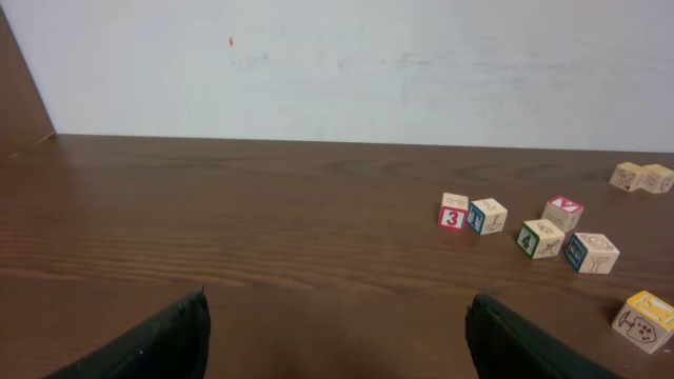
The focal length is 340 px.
Pixel 21,296 is at a depth of 31.7 centimeters.
Along the camera's viewing axis, pixel 143,286 is 32.6 centimeters out.
The estimated depth of pixel 150,92 from the camera is 62.1 centimeters.
